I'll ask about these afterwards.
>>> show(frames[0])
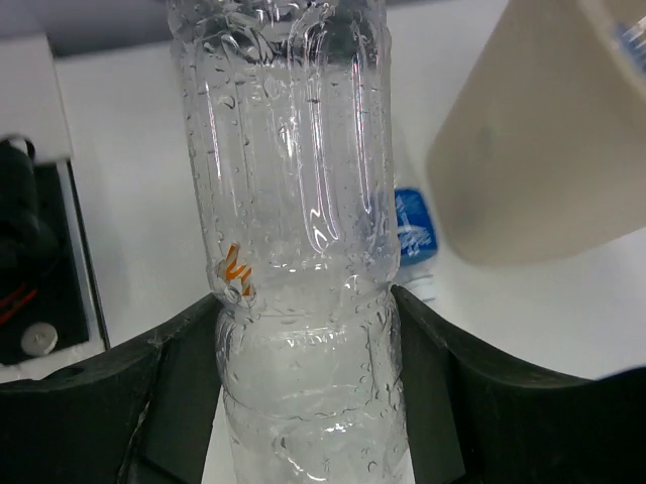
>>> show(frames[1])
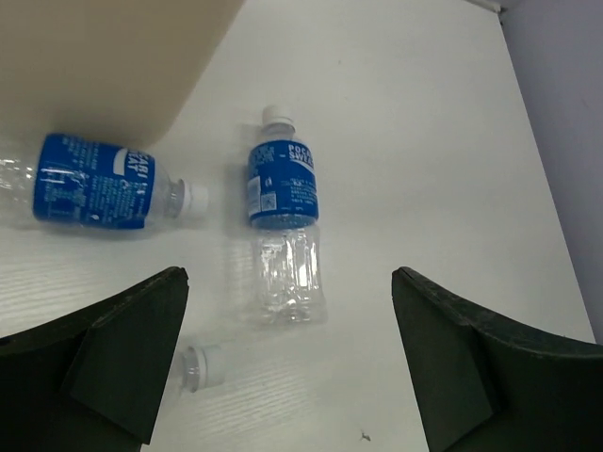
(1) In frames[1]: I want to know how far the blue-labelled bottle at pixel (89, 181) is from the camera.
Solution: 23.3cm
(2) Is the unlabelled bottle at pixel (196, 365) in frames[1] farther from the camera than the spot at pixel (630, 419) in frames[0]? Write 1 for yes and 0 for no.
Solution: 1
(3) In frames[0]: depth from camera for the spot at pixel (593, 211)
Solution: 29.7cm
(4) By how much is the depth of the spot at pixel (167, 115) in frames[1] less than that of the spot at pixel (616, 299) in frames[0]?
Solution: 18.5cm
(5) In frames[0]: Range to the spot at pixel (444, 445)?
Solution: 8.4cm
